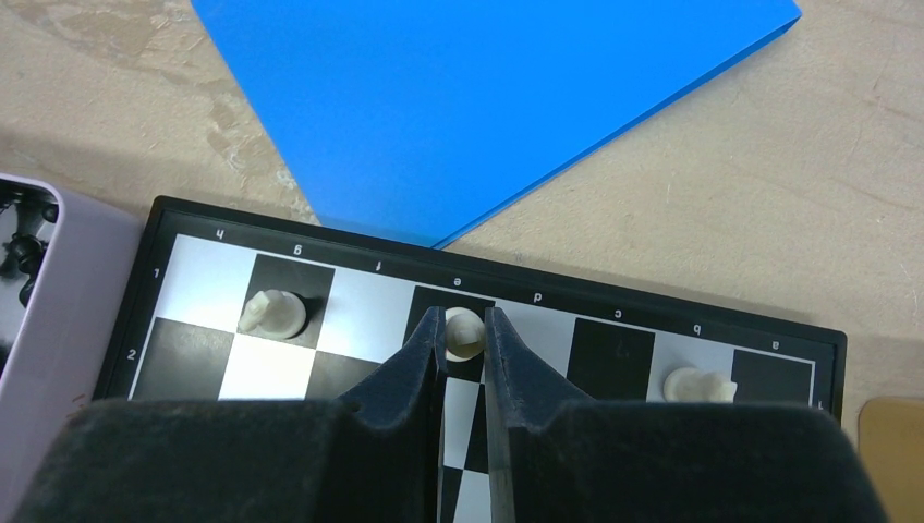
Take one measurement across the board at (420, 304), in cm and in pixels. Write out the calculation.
True size: about 24.1 cm
Edges: (126, 297), (746, 313)
Size in the image = sqrt((746 - 126)^2 + (313 - 297)^2) = 620 px
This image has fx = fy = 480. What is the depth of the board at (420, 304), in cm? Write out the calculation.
Distance from the camera = focal length * true size / size in the image = 480 * 24.1 / 620 = 18.7 cm
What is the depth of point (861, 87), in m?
0.22
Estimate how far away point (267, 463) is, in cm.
3.1
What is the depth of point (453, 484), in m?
0.17
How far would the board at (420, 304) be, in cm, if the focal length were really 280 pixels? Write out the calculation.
Distance from the camera = focal length * true size / size in the image = 280 * 24.1 / 620 = 10.9 cm
